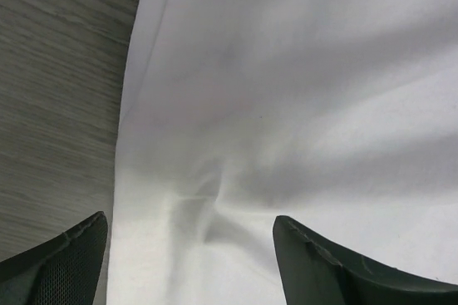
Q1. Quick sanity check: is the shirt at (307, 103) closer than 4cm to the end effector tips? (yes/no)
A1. no

